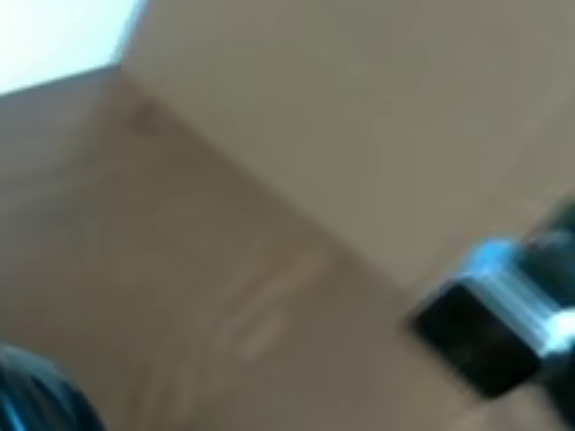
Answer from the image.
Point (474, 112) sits 89.6 centimeters from the camera.
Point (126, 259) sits 77.1 centimeters from the camera.
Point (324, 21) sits 92.6 centimeters from the camera.
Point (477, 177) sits 91.4 centimeters from the camera.
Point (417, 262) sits 96.3 centimeters from the camera.
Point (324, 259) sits 95.1 centimeters from the camera.
